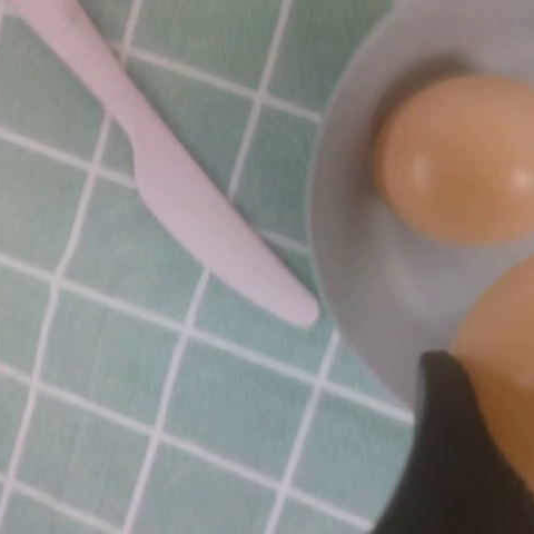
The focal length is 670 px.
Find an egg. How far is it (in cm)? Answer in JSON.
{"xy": [480, 156], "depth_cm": 16.6}
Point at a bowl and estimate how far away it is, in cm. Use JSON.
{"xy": [401, 289], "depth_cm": 20.3}
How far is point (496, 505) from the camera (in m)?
0.07
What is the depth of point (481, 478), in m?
0.07
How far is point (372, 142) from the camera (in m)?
0.19
